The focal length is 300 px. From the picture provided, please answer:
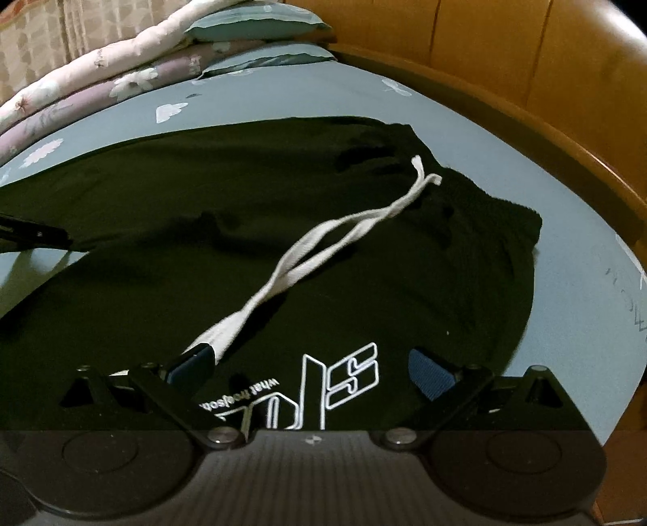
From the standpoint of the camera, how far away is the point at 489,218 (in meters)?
0.221

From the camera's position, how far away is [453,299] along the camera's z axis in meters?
0.189

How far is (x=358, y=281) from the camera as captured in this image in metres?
0.205

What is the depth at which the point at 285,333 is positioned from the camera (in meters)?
0.189

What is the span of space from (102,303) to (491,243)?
0.309 metres

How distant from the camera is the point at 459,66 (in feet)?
1.469

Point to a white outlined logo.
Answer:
[336,384]

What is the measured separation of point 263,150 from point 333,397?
27.5cm

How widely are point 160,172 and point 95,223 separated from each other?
3.99 inches

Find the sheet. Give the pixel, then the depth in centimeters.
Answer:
[546, 283], 21.6 centimeters

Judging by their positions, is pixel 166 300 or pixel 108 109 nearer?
pixel 166 300

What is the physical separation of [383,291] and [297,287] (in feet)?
0.192

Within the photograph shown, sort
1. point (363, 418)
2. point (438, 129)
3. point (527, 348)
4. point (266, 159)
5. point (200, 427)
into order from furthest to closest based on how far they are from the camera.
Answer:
point (438, 129) > point (266, 159) > point (527, 348) > point (363, 418) > point (200, 427)

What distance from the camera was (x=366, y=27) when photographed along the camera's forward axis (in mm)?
641

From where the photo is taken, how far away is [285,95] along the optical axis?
0.523m

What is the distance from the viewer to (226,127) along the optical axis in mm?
389

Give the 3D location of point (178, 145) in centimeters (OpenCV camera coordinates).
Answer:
(-19.1, -18.5, 35.8)

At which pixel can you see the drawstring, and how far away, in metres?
(324,247), 0.216 metres

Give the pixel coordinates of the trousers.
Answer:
(364, 263)

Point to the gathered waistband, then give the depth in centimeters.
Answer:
(506, 219), 21.4 centimeters

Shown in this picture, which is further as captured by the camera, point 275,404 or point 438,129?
point 438,129

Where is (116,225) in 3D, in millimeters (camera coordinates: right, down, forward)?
(-204, -55, 256)
